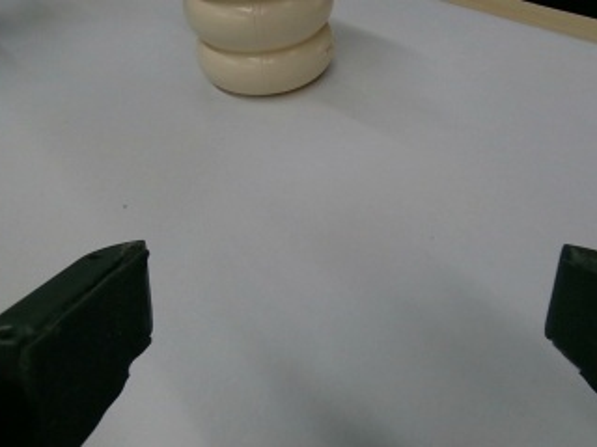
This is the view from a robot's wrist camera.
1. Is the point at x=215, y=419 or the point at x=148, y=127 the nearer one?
point at x=215, y=419
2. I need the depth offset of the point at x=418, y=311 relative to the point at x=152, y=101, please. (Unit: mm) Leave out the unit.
-128
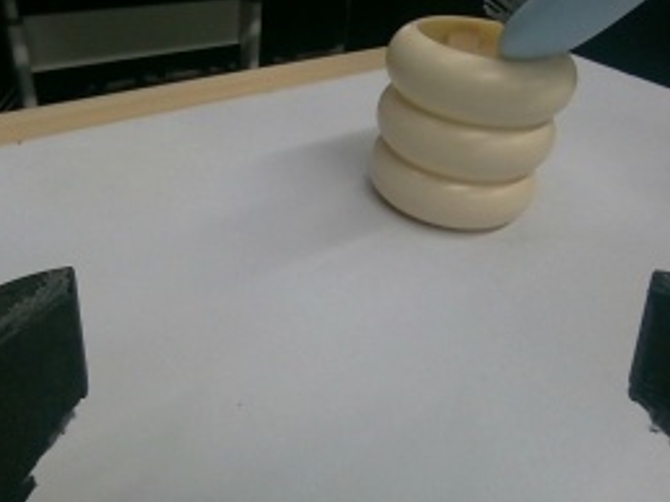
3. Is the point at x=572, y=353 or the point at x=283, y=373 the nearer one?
point at x=283, y=373
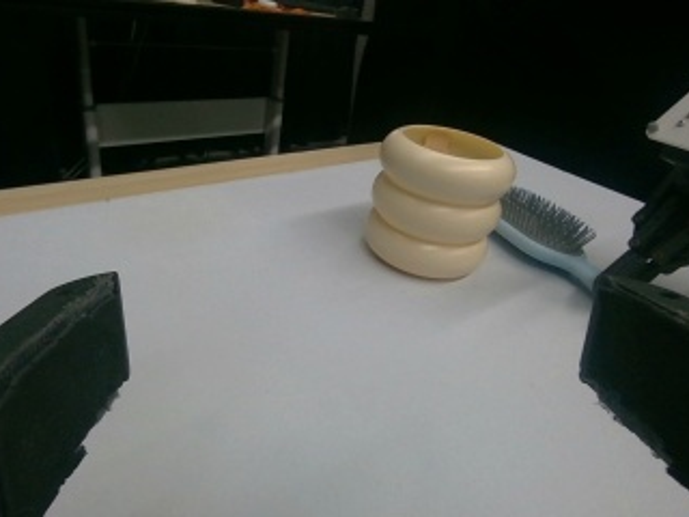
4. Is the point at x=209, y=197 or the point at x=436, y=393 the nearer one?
point at x=436, y=393
